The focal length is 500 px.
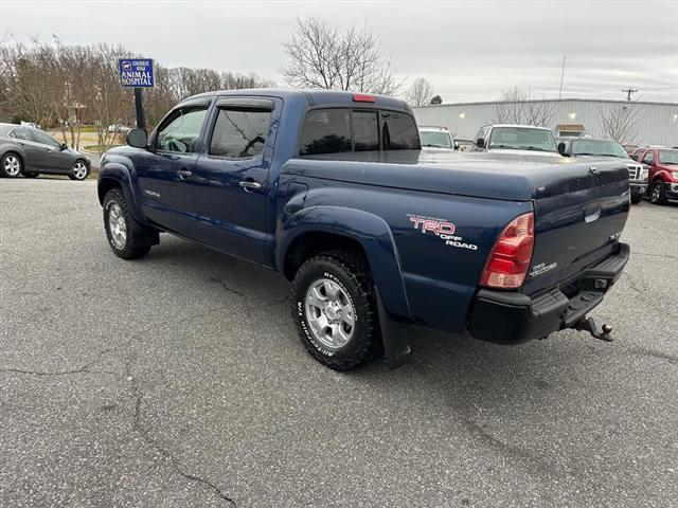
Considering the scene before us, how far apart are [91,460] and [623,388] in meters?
3.22

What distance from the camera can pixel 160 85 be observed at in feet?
125

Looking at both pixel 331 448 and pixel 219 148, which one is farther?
pixel 219 148

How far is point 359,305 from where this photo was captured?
3.10 metres

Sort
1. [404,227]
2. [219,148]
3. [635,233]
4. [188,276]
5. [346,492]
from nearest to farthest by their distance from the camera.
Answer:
[346,492] < [404,227] < [219,148] < [188,276] < [635,233]

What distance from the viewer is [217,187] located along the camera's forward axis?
162 inches

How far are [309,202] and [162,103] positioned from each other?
125 feet

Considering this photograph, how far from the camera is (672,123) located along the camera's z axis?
3469 centimetres

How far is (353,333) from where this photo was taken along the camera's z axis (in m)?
3.19

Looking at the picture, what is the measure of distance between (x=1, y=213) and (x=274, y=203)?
7117mm

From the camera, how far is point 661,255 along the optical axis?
7.13 m

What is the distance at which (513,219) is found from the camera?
2363 mm

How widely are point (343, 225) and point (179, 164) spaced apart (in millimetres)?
2218

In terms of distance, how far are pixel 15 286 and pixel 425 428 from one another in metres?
4.31

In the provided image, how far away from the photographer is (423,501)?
227cm

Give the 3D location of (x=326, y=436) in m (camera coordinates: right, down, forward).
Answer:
(-0.07, 1.00, 2.71)

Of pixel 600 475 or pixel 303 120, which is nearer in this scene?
pixel 600 475

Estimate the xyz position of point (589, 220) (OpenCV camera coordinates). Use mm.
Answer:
(1489, -198, 2943)

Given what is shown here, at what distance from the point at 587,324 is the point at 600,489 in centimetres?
113

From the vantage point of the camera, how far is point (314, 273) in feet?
11.0

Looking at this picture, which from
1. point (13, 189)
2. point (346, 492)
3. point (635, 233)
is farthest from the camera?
point (13, 189)

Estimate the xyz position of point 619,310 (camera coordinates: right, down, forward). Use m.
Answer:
(2.67, 0.54, 4.73)

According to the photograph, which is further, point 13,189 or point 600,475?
point 13,189
